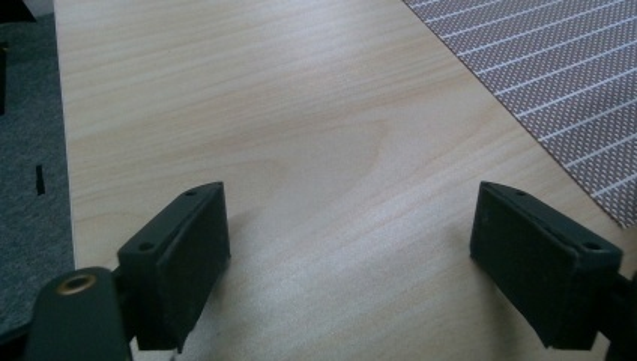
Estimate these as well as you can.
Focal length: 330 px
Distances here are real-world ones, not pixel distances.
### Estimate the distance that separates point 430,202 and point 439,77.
approx. 6.0cm

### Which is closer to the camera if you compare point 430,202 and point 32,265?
point 430,202

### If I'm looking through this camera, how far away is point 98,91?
approx. 13.4cm

